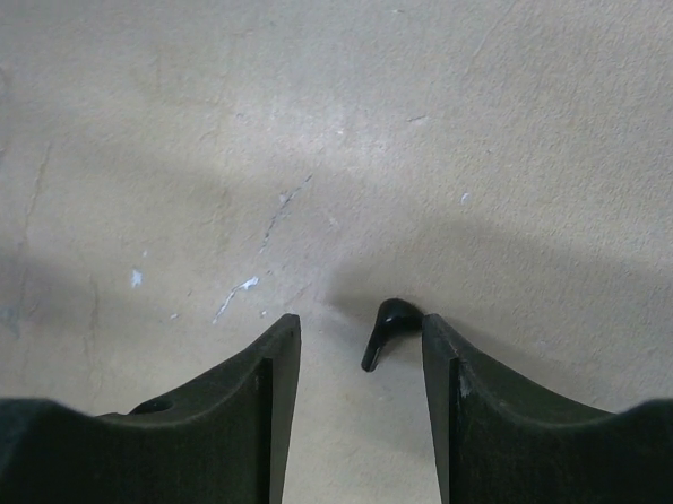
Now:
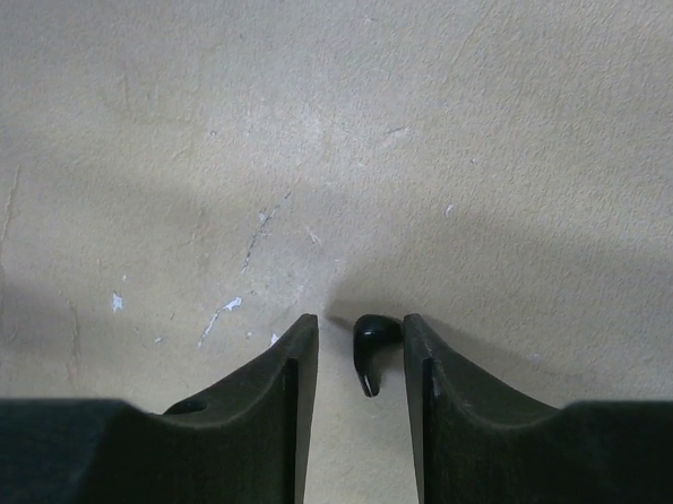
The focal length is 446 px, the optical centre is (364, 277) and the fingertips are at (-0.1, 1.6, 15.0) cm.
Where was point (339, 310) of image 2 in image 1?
[353, 292]
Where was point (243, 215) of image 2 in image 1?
[264, 196]
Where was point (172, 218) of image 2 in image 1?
[195, 197]
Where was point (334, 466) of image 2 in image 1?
[339, 446]
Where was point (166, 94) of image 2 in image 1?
[196, 77]
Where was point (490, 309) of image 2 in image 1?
[500, 295]
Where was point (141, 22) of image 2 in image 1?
[177, 6]
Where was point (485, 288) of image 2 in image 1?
[496, 276]
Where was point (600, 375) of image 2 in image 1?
[604, 365]
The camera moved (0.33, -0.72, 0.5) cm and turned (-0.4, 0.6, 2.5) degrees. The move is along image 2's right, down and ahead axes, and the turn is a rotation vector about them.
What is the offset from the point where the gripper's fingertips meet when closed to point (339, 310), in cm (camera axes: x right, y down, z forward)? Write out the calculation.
Match in image 1: (353, 292)
Lens distortion: small
Without the rotation = (353, 292) rotated by (0.4, -0.6, -2.5) degrees = (349, 289)
Parallax in y = 289 - 310 = -21 px
Pixels from centre = 289 - 277 = 12 px
Depth = (focal length * move down - pixels from centre * move ahead) / parallax = (446 * (-0.72) - 12 * 0.5) / (-21) = (-321.12 - 6) / (-21) = -327.12 / (-21) = 15.6 cm
Right of the camera = (x - centre x) * depth / focal length = (339 - 364) * 15.6 / 446 = -0.9 cm
Down from the camera = (y - centre y) * depth / focal length = (310 - 277) * 15.6 / 446 = 1.2 cm
From the fingertips = (right, down, depth) - fingertips = (-0.9, 1.2, 15.6) - (-0.1, 1.6, 15.0) = (-0.8, -0.4, 0.6) cm
Between the fingers? maybe
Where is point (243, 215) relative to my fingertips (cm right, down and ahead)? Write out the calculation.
Match in image 1: (264, 196)
Lens distortion: small
Without the rotation = (264, 196) rotated by (0.4, -0.6, -2.5) degrees = (255, 197)
Parallax in y = 197 - 215 = -18 px
Pixels from centre = 197 - 277 = -80 px
Depth = (focal length * move down - pixels from centre * move ahead) / parallax = (446 * (-0.72) - (-80) * 0.5) / (-18) = (-321.12 - (-40)) / (-18) = -281.12 / (-18) = 15.6 cm
Right of the camera = (x - centre x) * depth / focal length = (243 - 364) * 15.6 / 446 = -4.2 cm
Down from the camera = (y - centre y) * depth / focal length = (215 - 277) * 15.6 / 446 = -2.2 cm
From the fingertips = (right, down, depth) - fingertips = (-4.2, -2.2, 15.6) - (-0.1, 1.6, 15.0) = (-4.1, -3.8, 0.6) cm
Between the fingers? no
